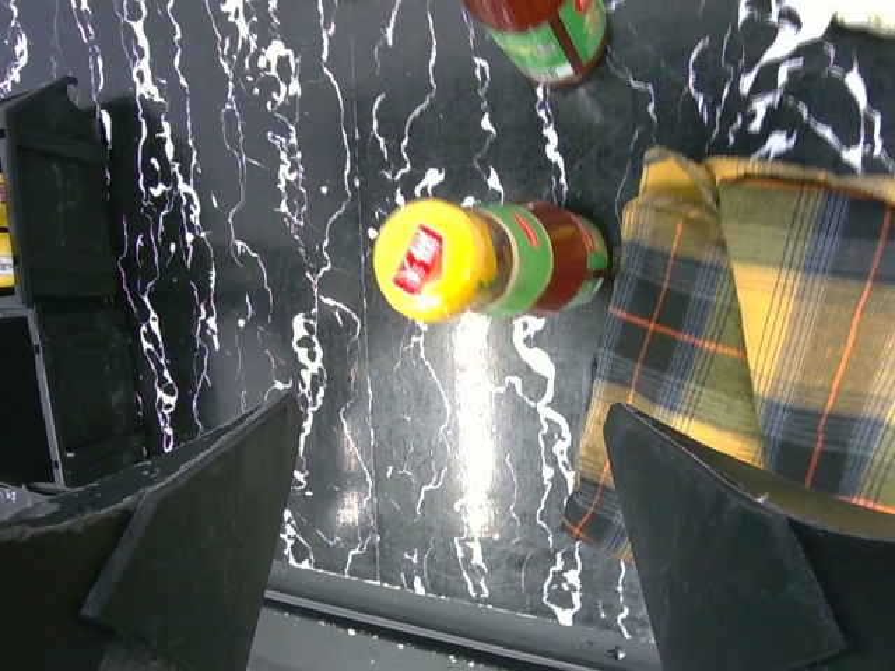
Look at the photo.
**Question:** Sideways adjustment for the plaid cloth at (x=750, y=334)? Round it.
**Answer:** 14 centimeters right

**Question:** remaining gripper advance to the bottle at (x=449, y=259)? Round it.
**Answer:** 3 centimeters

**Question:** Estimate how much forward motion is left before the fingertips draw level with the plaid cloth. Round it.
**Answer:** 8 centimeters

